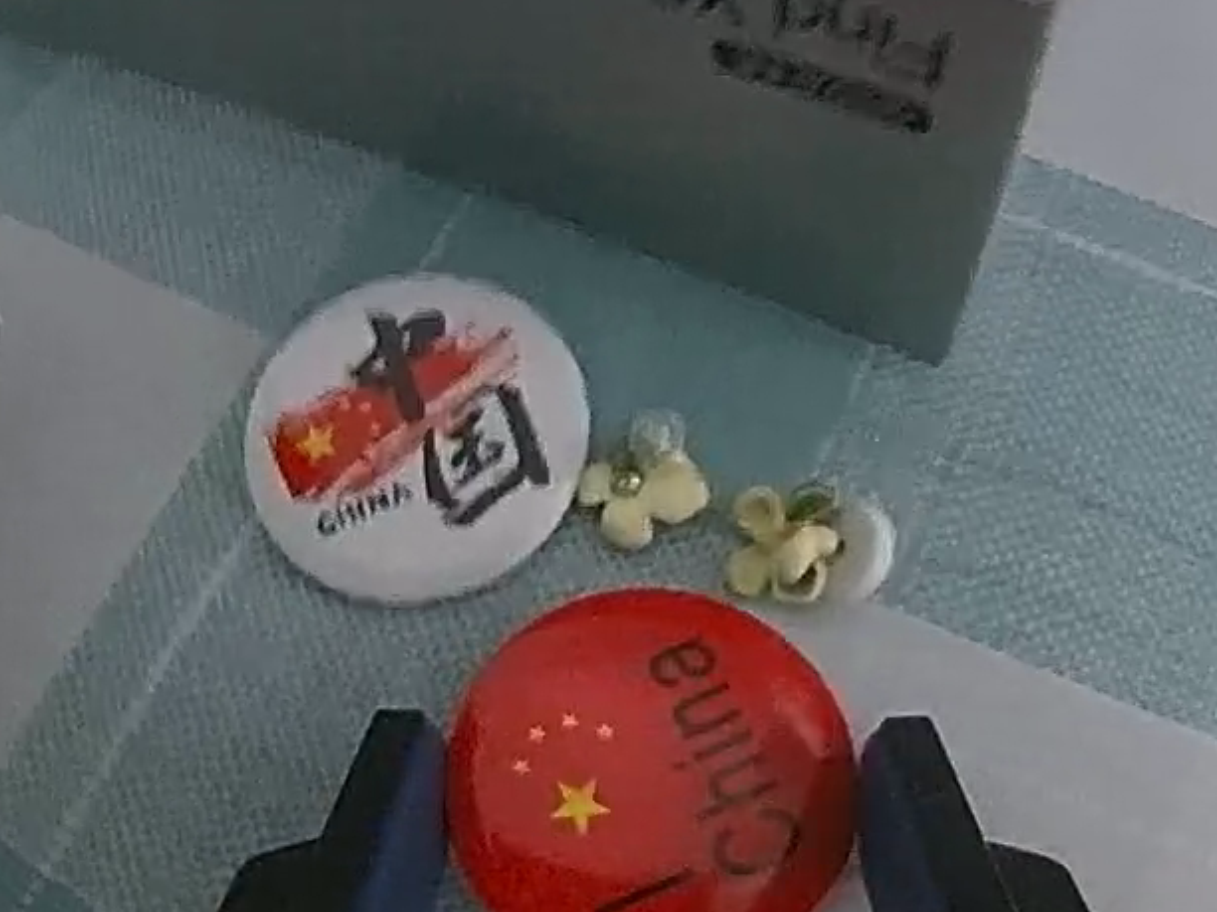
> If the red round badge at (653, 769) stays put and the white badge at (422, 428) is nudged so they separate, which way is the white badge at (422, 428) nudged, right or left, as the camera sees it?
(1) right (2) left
2
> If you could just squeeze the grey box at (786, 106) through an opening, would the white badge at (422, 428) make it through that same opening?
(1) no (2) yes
2
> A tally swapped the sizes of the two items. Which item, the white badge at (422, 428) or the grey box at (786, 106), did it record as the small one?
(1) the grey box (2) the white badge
1
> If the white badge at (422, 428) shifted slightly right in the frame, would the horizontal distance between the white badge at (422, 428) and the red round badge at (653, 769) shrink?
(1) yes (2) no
1
